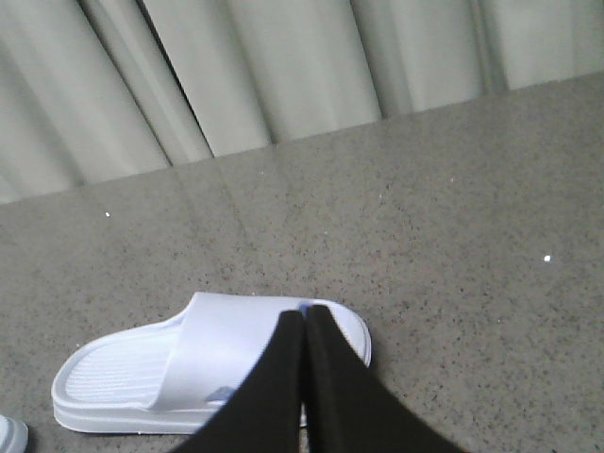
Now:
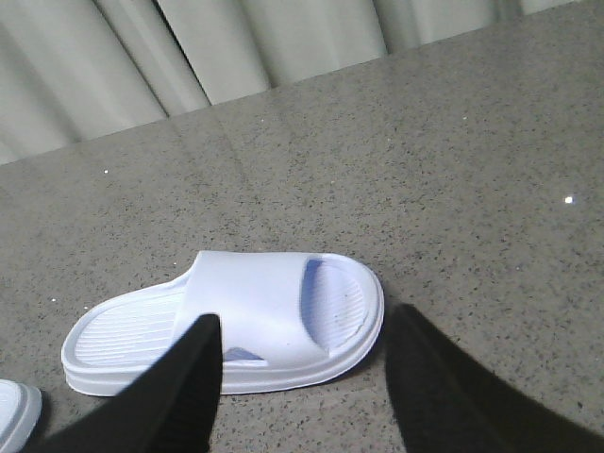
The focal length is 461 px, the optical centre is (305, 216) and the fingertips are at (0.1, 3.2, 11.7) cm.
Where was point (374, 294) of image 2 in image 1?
[362, 340]
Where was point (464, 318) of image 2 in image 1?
[447, 366]
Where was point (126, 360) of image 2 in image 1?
[117, 396]
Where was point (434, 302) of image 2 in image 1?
[419, 350]
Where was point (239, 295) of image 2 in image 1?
[231, 336]
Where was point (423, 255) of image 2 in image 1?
[410, 305]
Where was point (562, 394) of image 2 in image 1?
[537, 442]
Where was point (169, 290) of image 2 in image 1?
[163, 329]
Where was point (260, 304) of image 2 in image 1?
[252, 345]
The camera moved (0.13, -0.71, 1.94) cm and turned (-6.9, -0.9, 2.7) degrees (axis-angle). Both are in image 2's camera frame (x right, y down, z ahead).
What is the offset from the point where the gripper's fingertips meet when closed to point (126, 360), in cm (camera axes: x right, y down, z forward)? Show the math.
Same point in image 1: (117, 396)
Lens distortion: small
Without the rotation = (117, 396) rotated by (6.9, 0.9, -2.7) degrees = (140, 342)
Disparity in y = 342 - 360 = -18 px
Pixels from centre = 342 - 216 = 126 px
Depth = (focal length * move down - pixels from centre * move ahead) / disparity = (461 * (-0.71) - 126 * 1.94) / (-18) = (-327.31 - 244.44) / (-18) = -571.75 / (-18) = 31.8 cm
Right of the camera = (x - centre x) * depth / focal length = (126 - 305) * 31.8 / 461 = -12.3 cm
Down from the camera = (y - centre y) * depth / focal length = (360 - 216) * 31.8 / 461 = 9.9 cm
Offset = (right, down, depth) - fingertips = (-12.3, 9.9, 31.8) - (0.1, 3.2, 11.7) = (-12.4, 6.7, 20.1) cm
Between the fingers? no
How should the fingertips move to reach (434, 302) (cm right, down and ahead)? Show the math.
Same point in image 1: (419, 350)
Lens distortion: small
Without the rotation = (419, 350) rotated by (6.9, 0.9, -2.7) degrees = (428, 286)
Disparity in y = 286 - 302 = -16 px
Pixels from centre = 286 - 216 = 70 px
Depth = (focal length * move down - pixels from centre * move ahead) / disparity = (461 * (-0.71) - 70 * 1.94) / (-16) = (-327.31 - 135.8) / (-16) = -463.11 / (-16) = 28.9 cm
Right of the camera = (x - centre x) * depth / focal length = (434 - 305) * 28.9 / 461 = 8.1 cm
Down from the camera = (y - centre y) * depth / focal length = (302 - 216) * 28.9 / 461 = 5.4 cm
Offset = (right, down, depth) - fingertips = (8.1, 5.4, 28.9) - (0.1, 3.2, 11.7) = (8.0, 2.2, 17.2) cm
Between the fingers? no
